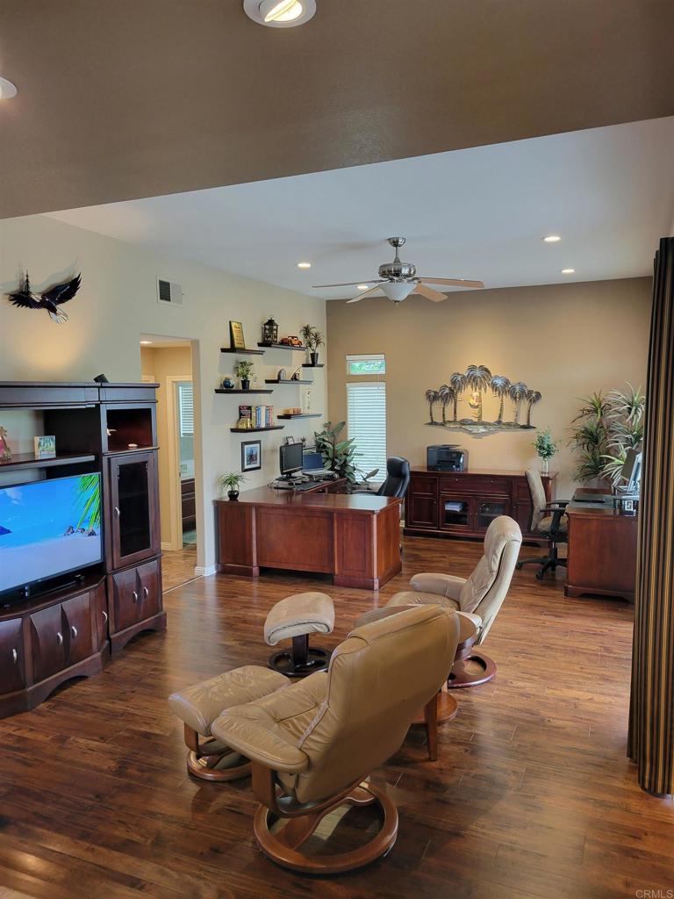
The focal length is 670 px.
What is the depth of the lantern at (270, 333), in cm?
778.2
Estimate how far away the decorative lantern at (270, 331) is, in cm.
778.2
